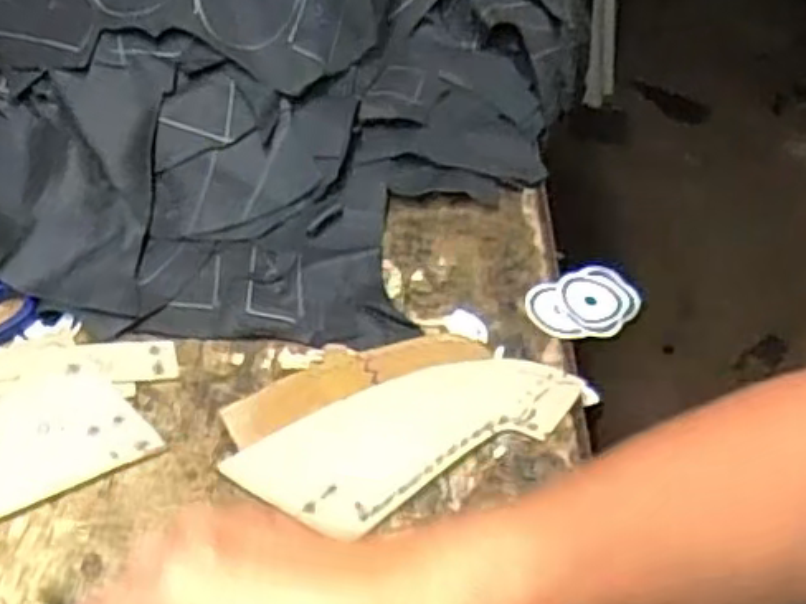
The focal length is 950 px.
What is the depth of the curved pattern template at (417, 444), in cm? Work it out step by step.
Edge pixels: (218, 469), (596, 396)
Physical size ≈ 19.0 cm
Size in pixels = √((596 − 218)² + (469 − 396)²) = 385 px
Depth = focal length × physical size ÷ size in pixels = 950 × 19.0 ÷ 385 = 46.9 cm
